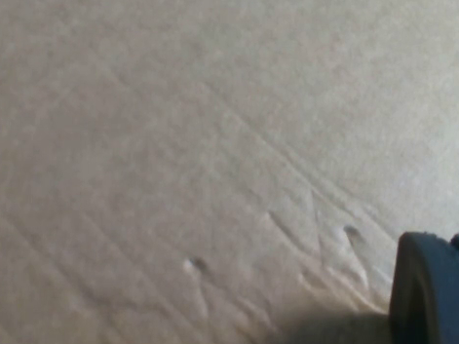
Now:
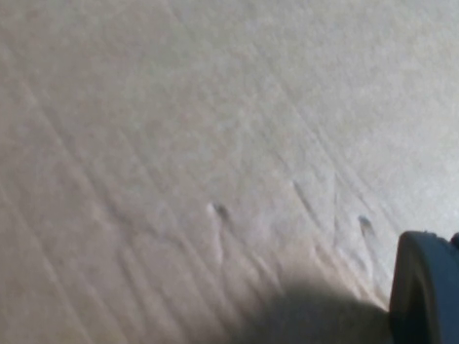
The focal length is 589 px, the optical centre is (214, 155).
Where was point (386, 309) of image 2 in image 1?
[386, 314]
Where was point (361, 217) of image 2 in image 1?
[346, 228]
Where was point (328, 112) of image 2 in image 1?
[295, 129]
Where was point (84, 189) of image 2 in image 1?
[57, 283]
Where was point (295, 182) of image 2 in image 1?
[271, 212]
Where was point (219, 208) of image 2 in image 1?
[196, 261]
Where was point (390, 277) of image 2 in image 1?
[388, 281]
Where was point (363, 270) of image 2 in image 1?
[358, 281]
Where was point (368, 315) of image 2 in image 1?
[369, 326]
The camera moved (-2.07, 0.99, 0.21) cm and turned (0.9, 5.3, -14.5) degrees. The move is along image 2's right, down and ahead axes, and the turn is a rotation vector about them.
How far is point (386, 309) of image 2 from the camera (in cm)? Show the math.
Same point in image 1: (386, 314)
Lens distortion: small
Corrected for the turn = (386, 314) rotated by (-0.9, -5.3, 14.5) degrees = (284, 352)
Parallax in x = 284 - 386 = -102 px
Pixels from centre = 284 - 214 = 70 px
Depth = (focal length * move right - pixels from centre * move ahead) / parallax = (589 * (-2.07) - 70 * 0.21) / (-102) = (-1219.23 - 14.7) / (-102) = -1233.93 / (-102) = 12.1 cm
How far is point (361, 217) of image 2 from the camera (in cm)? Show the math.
Same point in image 1: (346, 228)
Lens distortion: small
Corrected for the turn = (346, 228) rotated by (-0.9, -5.3, 14.5) degrees = (267, 260)
Parallax in x = 267 - 361 = -94 px
Pixels from centre = 267 - 214 = 53 px
Depth = (focal length * move right - pixels from centre * move ahead) / parallax = (589 * (-2.07) - 53 * 0.21) / (-94) = (-1219.23 - 11.13) / (-94) = -1230.36 / (-94) = 13.1 cm
